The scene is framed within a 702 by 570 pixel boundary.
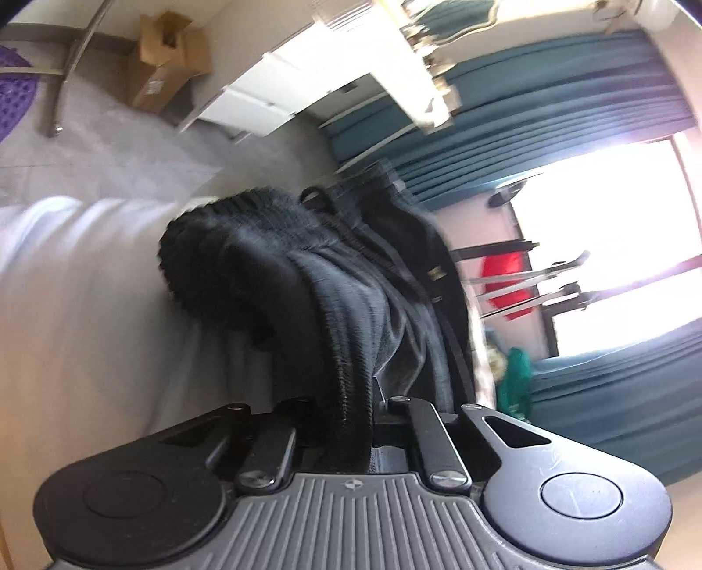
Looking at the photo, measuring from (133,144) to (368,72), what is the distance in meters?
0.848

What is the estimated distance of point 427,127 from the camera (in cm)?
162.8

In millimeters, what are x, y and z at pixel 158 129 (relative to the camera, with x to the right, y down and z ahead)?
(-673, -609, 868)

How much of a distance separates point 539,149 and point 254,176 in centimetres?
157.1

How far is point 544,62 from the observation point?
136.0 centimetres

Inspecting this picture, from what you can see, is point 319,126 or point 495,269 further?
point 319,126

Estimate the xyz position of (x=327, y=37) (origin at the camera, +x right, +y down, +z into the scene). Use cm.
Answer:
(-7.6, -79.6, 73.1)

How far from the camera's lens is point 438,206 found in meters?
1.901

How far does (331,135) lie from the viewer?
1.995 metres

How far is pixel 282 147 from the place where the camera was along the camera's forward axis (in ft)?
5.012

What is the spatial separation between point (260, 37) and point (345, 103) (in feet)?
3.896

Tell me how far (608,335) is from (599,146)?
1231 millimetres

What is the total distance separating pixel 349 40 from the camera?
0.771 metres

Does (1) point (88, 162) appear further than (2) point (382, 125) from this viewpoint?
No

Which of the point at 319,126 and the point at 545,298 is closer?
the point at 545,298

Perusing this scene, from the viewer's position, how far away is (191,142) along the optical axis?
1002 millimetres

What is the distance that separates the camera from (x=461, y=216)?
190.8cm
